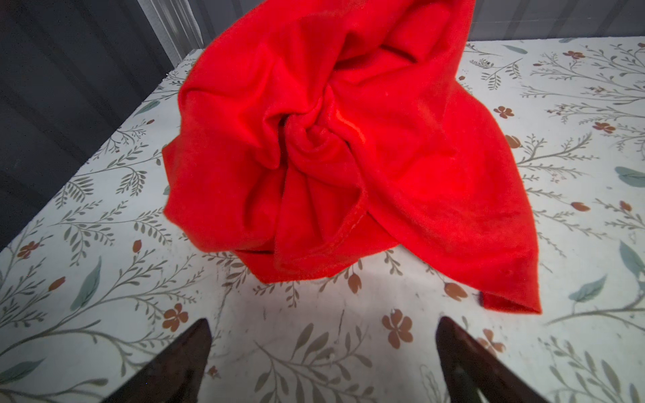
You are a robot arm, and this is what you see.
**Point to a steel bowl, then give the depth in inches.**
Not in frame.

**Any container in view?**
No.

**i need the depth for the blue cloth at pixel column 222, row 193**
No blue cloth visible.

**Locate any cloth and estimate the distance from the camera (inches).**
column 348, row 157, 4.2 in

